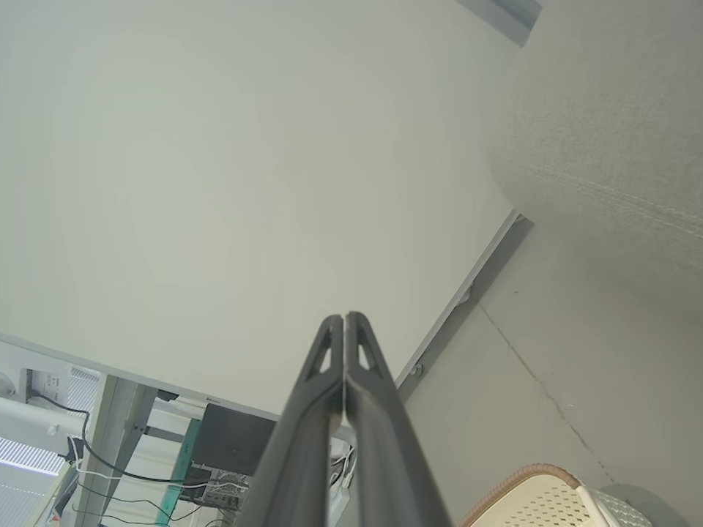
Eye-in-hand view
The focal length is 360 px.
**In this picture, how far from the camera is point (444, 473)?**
723 millimeters.

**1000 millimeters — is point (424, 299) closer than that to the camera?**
Yep.

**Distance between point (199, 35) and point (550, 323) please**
747 millimeters.

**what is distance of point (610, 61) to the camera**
233 millimeters.

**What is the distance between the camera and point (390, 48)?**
591 millimeters.

